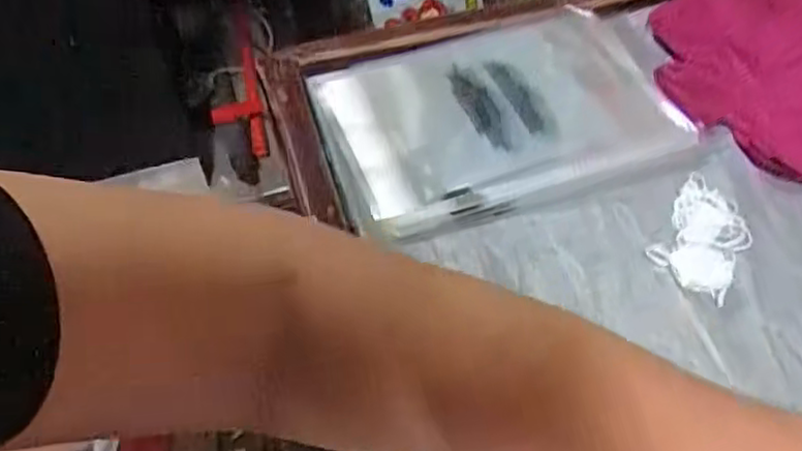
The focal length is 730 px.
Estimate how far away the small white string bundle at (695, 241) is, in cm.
37.9
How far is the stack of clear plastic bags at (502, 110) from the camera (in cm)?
43.4
